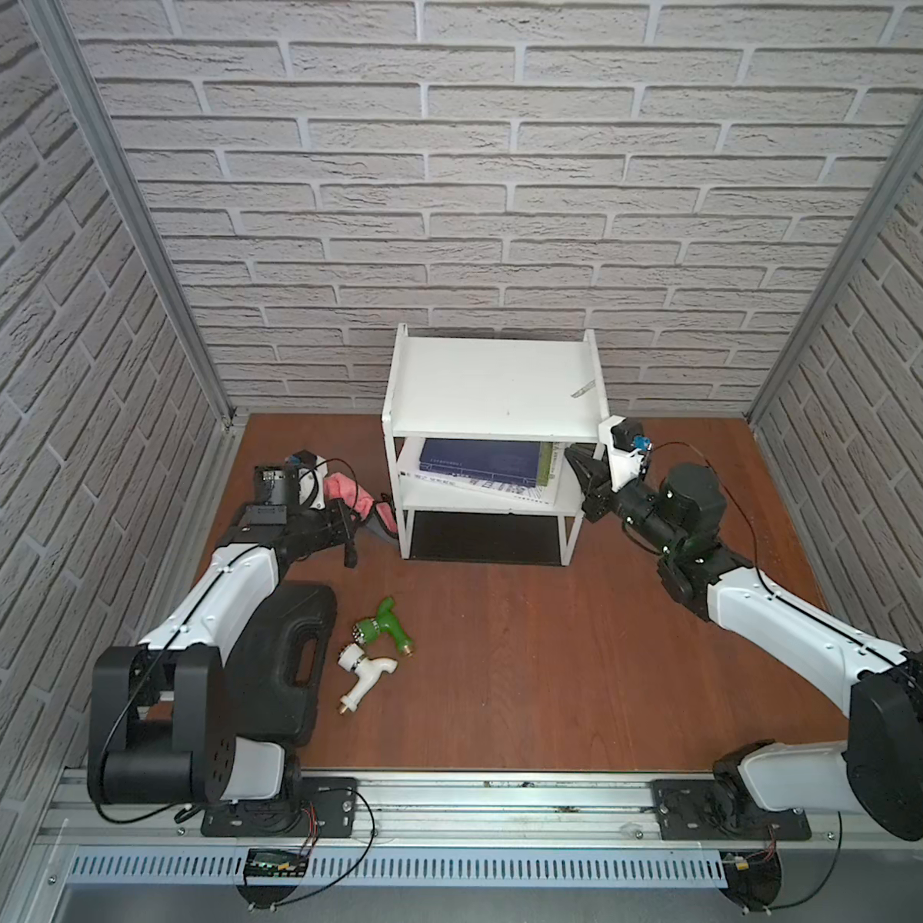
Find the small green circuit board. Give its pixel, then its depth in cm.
(258, 861), 73.4 cm
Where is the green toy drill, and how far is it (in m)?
(366, 631), 0.883 m
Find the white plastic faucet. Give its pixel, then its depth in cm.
(366, 670), 86.0 cm
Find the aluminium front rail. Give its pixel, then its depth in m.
(434, 812), 0.770 m
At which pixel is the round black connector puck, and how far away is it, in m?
(754, 880), 0.712 m
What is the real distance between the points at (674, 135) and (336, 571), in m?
0.877
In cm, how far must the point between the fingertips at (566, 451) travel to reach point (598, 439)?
10.4
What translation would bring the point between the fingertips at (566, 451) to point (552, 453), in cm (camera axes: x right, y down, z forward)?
-0.3, 0.1, 10.4
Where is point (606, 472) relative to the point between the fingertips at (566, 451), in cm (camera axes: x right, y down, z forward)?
3.3, 3.0, -9.5
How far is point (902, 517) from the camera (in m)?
0.851
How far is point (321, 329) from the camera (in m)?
1.104
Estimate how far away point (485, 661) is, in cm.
88.6
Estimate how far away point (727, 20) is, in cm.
72.2
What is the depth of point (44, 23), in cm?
70.3
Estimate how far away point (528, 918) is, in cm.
68.5
